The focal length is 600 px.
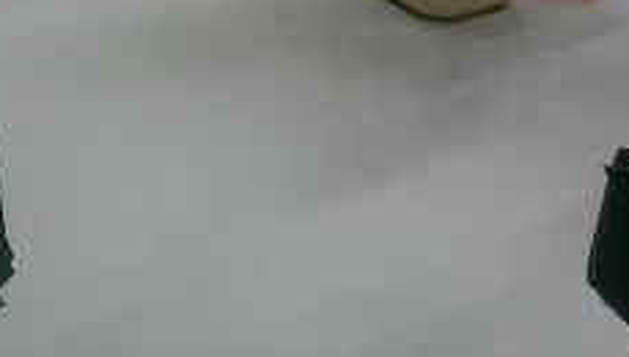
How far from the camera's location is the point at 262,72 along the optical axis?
0.290 metres

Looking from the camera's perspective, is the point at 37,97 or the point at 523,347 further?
the point at 37,97

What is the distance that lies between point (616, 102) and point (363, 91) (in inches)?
4.74

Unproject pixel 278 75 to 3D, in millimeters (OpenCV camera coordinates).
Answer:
(-18, -50, 289)

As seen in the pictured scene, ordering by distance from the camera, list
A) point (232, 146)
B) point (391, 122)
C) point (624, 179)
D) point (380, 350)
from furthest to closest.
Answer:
point (391, 122)
point (232, 146)
point (380, 350)
point (624, 179)

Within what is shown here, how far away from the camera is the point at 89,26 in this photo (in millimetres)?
308

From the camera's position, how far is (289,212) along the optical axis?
0.725ft

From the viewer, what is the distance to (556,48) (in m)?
0.338

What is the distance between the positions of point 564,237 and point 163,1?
0.244m

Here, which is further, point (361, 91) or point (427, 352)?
point (361, 91)

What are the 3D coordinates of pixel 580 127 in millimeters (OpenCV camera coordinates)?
(118, -23, 283)

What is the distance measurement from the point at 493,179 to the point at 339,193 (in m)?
0.063

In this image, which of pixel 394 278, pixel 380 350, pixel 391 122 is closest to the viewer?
pixel 380 350

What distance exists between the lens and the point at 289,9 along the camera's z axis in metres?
0.344

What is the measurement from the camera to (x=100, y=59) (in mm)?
285

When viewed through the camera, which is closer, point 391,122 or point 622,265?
point 622,265

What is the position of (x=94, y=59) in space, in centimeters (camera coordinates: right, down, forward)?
(-11.0, -6.0, 28.4)

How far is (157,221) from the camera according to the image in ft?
0.689

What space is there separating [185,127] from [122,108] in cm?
3.2

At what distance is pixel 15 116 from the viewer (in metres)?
0.244

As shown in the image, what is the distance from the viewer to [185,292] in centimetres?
18.9

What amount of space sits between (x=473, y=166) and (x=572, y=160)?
44 mm

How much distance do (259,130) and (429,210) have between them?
7.8 cm
